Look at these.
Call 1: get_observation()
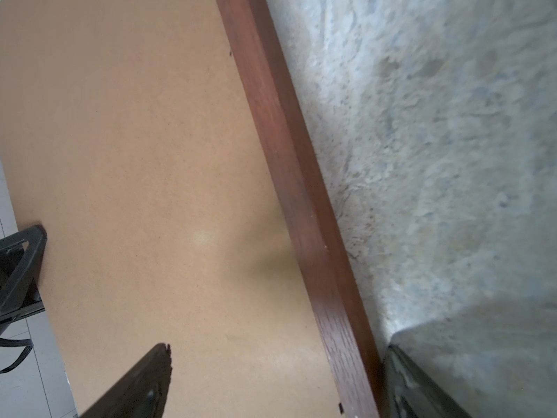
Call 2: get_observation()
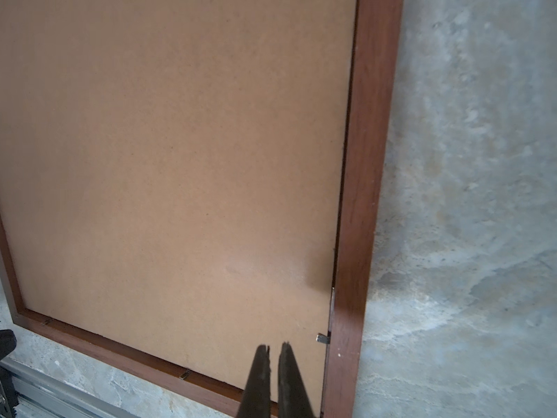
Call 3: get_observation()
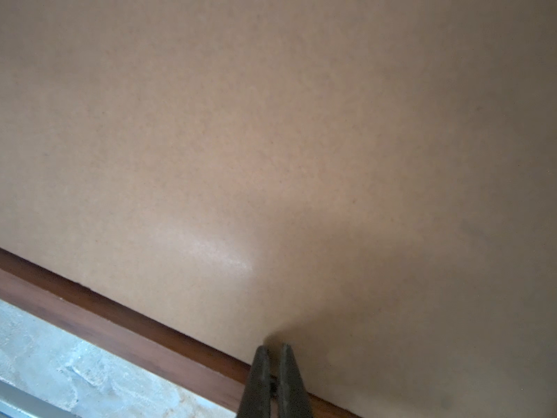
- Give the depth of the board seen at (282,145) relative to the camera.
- Around 81 mm.
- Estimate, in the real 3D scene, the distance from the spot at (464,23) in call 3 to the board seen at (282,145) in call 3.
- Around 60 mm.
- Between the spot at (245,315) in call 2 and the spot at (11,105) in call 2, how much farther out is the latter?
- Around 36 mm.
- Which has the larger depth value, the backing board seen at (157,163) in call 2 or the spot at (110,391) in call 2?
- The spot at (110,391) in call 2.
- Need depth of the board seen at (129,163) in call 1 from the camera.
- Around 167 mm.
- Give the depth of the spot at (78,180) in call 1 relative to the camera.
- Around 209 mm.
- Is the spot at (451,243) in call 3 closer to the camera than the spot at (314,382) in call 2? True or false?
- True.
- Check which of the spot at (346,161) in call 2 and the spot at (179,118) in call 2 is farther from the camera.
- The spot at (179,118) in call 2.
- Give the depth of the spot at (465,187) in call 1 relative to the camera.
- Around 74 mm.
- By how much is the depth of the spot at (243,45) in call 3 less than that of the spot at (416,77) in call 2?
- 23 mm.
